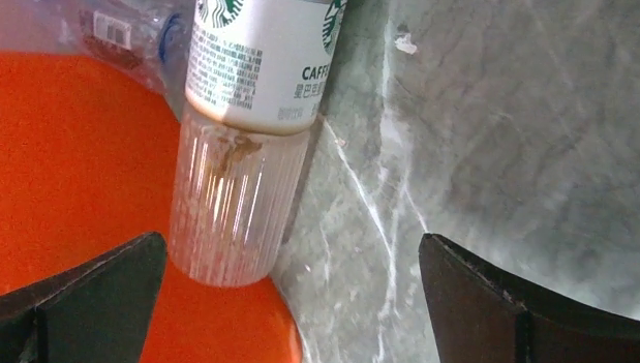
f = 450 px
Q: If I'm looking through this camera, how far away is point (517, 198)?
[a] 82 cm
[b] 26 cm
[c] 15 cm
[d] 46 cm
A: [c] 15 cm
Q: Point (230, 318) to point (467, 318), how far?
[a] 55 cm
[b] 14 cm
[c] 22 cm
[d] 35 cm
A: [b] 14 cm
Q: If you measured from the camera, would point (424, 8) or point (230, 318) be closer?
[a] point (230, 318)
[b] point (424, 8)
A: [b] point (424, 8)
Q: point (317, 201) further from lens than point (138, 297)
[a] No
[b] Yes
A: [b] Yes
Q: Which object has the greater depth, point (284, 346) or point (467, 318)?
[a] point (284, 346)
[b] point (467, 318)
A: [a] point (284, 346)
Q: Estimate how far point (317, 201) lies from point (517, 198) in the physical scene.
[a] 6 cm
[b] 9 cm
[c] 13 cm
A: [b] 9 cm
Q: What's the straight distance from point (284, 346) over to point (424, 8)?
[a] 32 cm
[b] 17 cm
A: [b] 17 cm
